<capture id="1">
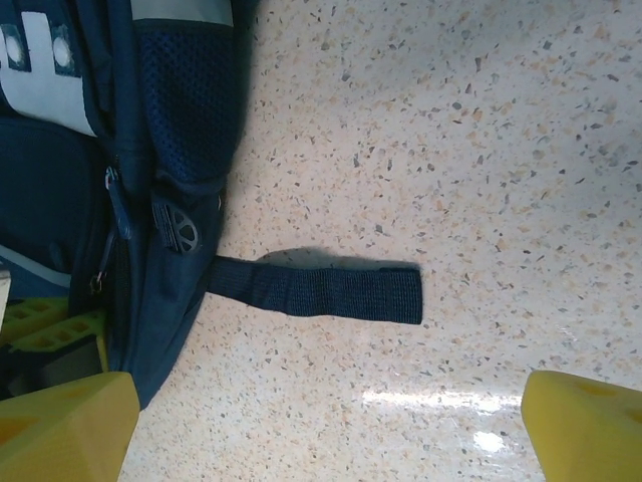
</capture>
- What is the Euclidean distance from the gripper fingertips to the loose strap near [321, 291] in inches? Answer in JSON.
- {"value_in": 4.0}
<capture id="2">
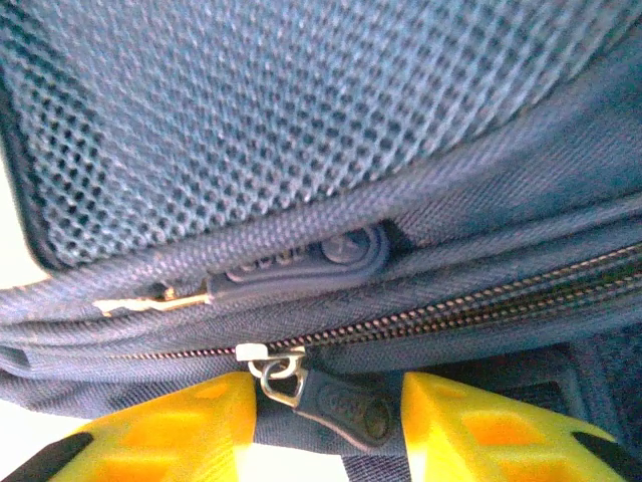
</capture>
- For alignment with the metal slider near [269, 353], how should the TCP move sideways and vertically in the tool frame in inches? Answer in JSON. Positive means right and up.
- {"right_in": -0.5, "up_in": 0.5}
